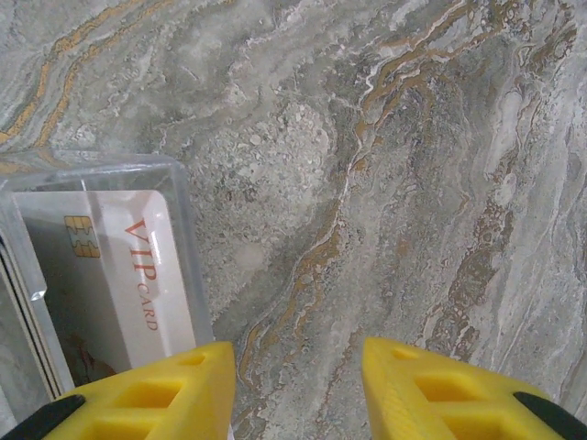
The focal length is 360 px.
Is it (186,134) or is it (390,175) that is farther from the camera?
(390,175)

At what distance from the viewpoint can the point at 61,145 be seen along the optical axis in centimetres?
11.7

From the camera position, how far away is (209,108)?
0.420 ft

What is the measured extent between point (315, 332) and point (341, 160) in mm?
81

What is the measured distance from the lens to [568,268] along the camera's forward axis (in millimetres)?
216

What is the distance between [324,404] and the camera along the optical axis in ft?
0.605

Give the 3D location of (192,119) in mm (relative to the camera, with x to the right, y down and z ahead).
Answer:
(-37, -36, 127)

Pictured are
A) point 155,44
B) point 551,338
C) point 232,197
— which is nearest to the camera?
point 155,44

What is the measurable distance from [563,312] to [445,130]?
158mm

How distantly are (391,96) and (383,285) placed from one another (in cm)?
8.8

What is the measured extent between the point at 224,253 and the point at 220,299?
21 mm

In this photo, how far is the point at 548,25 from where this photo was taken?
164 millimetres

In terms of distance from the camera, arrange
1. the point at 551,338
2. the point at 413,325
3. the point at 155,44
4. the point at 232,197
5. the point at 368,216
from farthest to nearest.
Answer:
the point at 551,338, the point at 413,325, the point at 368,216, the point at 232,197, the point at 155,44

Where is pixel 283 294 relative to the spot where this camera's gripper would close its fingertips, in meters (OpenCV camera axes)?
(-0.006, -0.003, 0.065)

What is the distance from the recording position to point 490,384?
6.5cm

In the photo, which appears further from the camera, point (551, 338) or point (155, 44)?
point (551, 338)

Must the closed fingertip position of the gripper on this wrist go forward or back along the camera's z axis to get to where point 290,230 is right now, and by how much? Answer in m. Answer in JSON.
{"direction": "forward", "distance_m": 0.058}

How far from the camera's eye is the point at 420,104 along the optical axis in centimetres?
15.4

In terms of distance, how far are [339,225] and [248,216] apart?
0.135 ft

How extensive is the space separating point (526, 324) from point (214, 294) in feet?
0.630

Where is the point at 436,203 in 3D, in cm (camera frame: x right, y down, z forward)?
(6.8, -0.8, 17.1)

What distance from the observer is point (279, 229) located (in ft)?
0.491

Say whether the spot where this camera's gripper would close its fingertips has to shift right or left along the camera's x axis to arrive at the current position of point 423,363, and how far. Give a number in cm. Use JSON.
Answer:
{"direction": "right", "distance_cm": 2.6}

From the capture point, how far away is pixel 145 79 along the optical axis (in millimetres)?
119

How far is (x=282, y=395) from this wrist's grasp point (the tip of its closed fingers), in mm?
95

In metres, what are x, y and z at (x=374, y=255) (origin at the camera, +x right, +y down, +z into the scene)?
(0.038, 0.016, 0.168)
